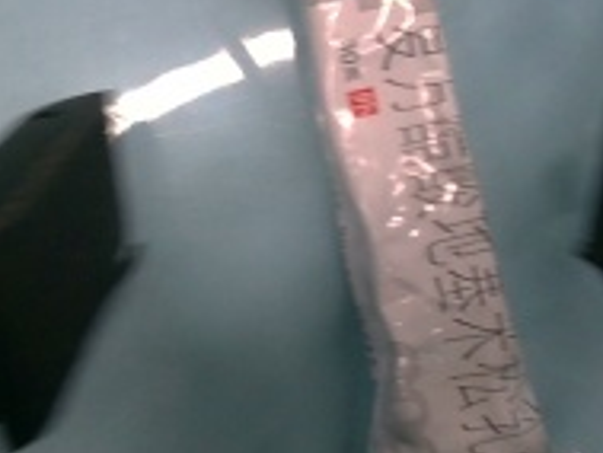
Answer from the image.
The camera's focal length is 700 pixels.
<question>how far away is the spot at pixel (231, 311) from the camera in this shot
Reply in plain English.</question>
<answer>Its depth is about 10.9 centimeters.</answer>
<question>How far off is the spot at pixel (135, 135) from the spot at pixel (512, 358)? Reply in plain English.</question>
<answer>Around 6.5 centimeters.</answer>
<question>From where this photo was taken, how far away is the spot at pixel (97, 378)? Reply in plain English.</question>
<answer>Its depth is about 10.9 centimeters.</answer>
<question>Please estimate how far the spot at pixel (231, 311) lies from the spot at pixel (556, 218). Reply in plain English.</question>
<answer>Estimated: 5.4 centimeters.</answer>
